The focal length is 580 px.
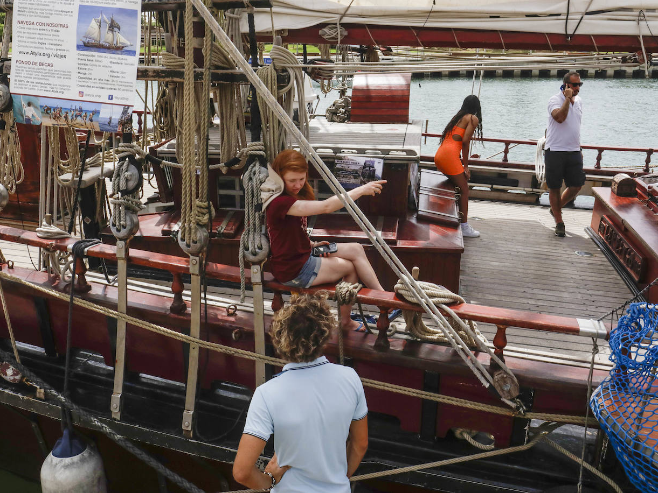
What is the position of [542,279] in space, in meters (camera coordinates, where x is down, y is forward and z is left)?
(0.27, 4.75, -1.77)

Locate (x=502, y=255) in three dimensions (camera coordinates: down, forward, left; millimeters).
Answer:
(86, 5271, -1592)

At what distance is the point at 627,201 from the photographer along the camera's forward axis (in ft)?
17.2

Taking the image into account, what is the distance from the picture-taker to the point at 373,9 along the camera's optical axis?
3.42m

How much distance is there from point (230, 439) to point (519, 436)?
1.48m

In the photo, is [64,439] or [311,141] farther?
[311,141]

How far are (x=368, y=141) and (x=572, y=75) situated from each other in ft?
6.41

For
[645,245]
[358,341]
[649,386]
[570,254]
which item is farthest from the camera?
[570,254]

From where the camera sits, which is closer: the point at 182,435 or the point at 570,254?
the point at 182,435

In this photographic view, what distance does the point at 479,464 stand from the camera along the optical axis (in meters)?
2.84

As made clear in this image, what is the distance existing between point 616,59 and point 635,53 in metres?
0.21

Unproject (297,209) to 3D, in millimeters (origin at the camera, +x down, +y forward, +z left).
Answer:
(-178, 2739, 150)

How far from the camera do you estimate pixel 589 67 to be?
3.14m

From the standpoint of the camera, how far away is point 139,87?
16.6 metres

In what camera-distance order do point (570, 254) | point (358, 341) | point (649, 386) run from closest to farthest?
point (649, 386) → point (358, 341) → point (570, 254)

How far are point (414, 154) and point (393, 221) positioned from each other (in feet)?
2.06

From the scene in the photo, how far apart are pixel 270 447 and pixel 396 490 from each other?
0.70 meters

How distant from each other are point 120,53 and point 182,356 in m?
1.63

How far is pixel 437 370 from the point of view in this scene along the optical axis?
279cm

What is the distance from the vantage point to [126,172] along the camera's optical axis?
9.75 feet

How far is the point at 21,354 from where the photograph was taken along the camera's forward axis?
3754mm

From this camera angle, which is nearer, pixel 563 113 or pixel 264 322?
pixel 264 322

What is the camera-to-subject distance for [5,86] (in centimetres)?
313
